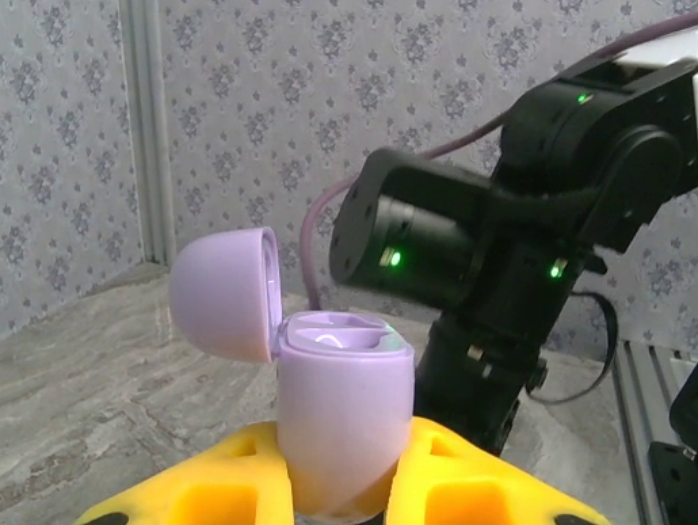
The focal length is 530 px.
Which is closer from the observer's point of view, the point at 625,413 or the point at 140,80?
the point at 625,413

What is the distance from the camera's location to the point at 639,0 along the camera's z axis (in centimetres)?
58.1

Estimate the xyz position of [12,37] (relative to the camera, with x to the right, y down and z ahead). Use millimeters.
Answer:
(-396, -265, 599)

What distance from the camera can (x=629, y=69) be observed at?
0.768 feet

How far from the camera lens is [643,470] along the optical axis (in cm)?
49.9

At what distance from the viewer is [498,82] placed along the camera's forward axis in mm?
656

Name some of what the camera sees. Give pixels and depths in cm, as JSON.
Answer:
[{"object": "lilac charging case", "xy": [344, 409], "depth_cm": 7.2}]

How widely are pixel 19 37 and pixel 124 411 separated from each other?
1.506ft

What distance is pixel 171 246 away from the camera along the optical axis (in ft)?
3.006

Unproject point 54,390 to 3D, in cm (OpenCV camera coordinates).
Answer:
(-31.3, 13.5, 54.6)

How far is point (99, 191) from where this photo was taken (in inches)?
30.58

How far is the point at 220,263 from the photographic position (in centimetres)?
7.9

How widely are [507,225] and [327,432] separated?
0.179 m

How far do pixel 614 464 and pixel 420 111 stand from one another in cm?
45.5

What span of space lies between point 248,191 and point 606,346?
0.555 metres

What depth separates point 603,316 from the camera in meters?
0.703

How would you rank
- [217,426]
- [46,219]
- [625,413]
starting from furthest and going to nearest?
[46,219]
[625,413]
[217,426]

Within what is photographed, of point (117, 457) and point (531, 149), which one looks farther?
point (117, 457)
